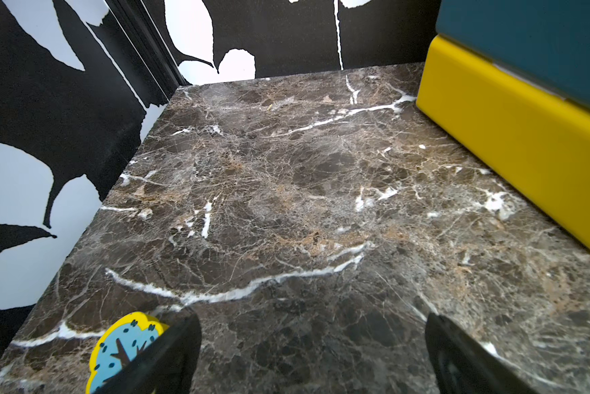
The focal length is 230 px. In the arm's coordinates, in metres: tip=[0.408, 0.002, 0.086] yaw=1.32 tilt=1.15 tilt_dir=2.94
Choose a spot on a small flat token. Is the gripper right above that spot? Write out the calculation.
Small flat token: at (119, 346)
Spot straight below the gripper: (327, 351)
Offset right in the image ≈ -0.140 m
Offset up in the image ≈ 0.002 m
Image right, in the arm's axes = (cos(yaw), sin(yaw)) = (cos(1.32), sin(1.32)) = (0.248, 0.969)
Image up, in the arm's axes = (-sin(yaw), cos(yaw)) = (-0.969, 0.248)
Move = offset right × image right + offset up × image up = -0.140 × (0.248, 0.969) + 0.002 × (-0.969, 0.248) = (-0.037, -0.135) m
Target = tip + move = (0.408, 0.002) + (-0.037, -0.135) = (0.371, -0.133) m
Length of the move = √((-0.037)² + (-0.135)²) = 0.140 m
Lined up (within 0.02 m)? 0.140 ≥ 0.02, so no
